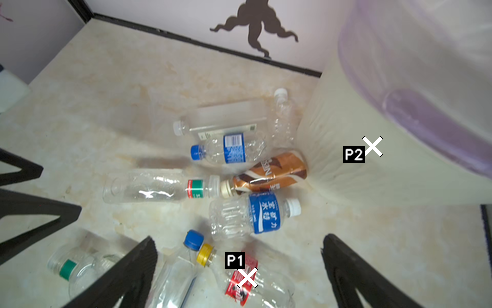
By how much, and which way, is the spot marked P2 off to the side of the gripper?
Around 13.7 cm to the right.
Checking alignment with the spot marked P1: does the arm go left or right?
Right.
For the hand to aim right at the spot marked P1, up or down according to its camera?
The answer is down.
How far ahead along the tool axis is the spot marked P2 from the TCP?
9.2 cm along the approach axis.
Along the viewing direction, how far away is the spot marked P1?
25.5 cm, roughly.
